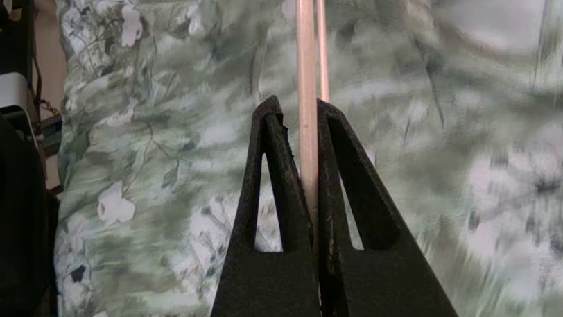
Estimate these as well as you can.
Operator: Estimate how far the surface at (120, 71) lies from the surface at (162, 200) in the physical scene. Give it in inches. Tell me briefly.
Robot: It's about 6.7in.
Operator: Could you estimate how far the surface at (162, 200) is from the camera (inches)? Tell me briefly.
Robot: It's roughly 14.6in from the lens.
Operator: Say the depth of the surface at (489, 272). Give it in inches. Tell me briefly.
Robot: I'd estimate 10.6in.
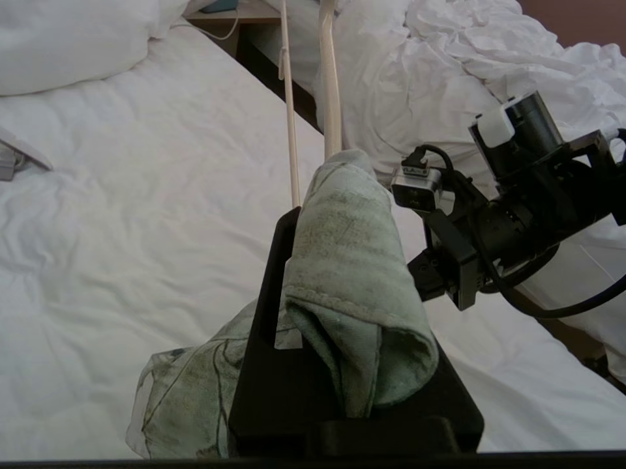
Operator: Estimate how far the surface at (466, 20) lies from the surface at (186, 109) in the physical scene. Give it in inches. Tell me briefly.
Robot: It's about 35.3in.
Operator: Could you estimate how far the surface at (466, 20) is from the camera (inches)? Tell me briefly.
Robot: It's roughly 49.5in from the lens.
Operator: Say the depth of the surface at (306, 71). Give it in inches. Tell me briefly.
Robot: I'd estimate 59.8in.
